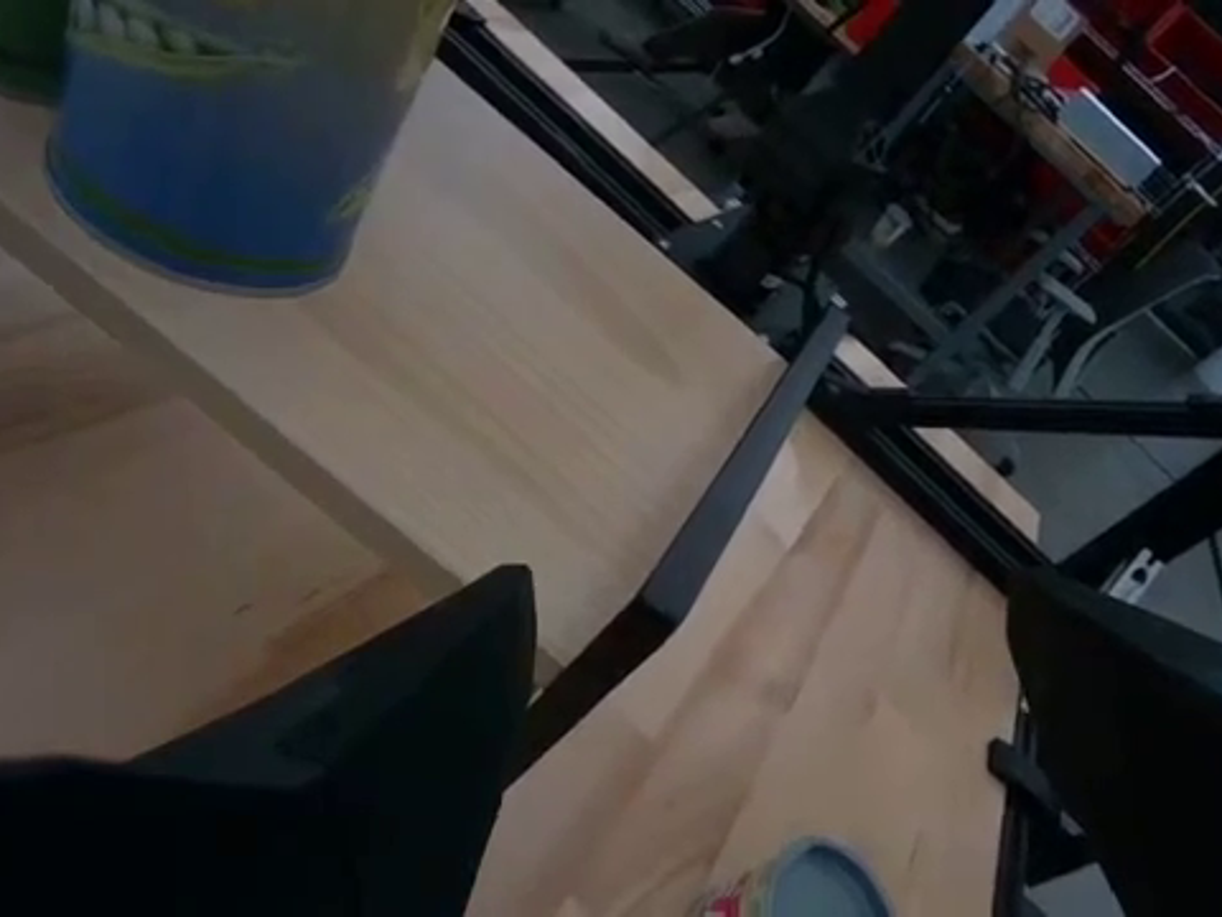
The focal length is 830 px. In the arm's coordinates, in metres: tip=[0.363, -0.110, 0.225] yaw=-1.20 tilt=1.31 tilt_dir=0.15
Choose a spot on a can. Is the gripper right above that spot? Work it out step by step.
Can: pixel (238, 98)
Where the gripper would land: below the image
Error right in the image ≈ -0.105 m
Error up in the image ≈ 0.098 m
Image right, in the arm's axes = (cos(yaw), sin(yaw)) = (cos(-1.20), sin(-1.20)) = (0.362, -0.932)
Image up, in the arm's axes = (-sin(yaw), cos(yaw)) = (0.932, 0.362)
Move = error right × image right + error up × image up = -0.105 × (0.362, -0.932) + 0.098 × (0.932, 0.362) = (0.053, 0.133) m
Goal = tip + move = (0.363, -0.110) + (0.053, 0.133) = (0.416, 0.023) m
Length of the move = √(0.053² + 0.133²) = 0.143 m
Lined up (within 0.02 m)? 0.143 ≥ 0.02, so no
